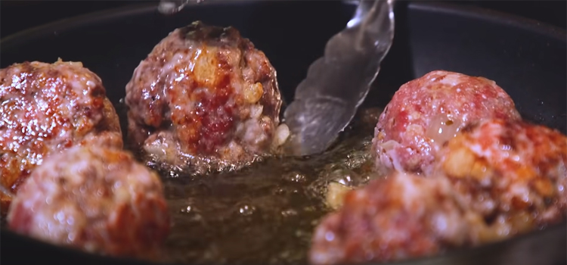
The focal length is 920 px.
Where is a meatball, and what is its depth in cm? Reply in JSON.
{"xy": [94, 204], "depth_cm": 23.9}
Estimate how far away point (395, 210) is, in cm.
22.6
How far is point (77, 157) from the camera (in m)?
0.249
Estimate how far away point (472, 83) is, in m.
0.317
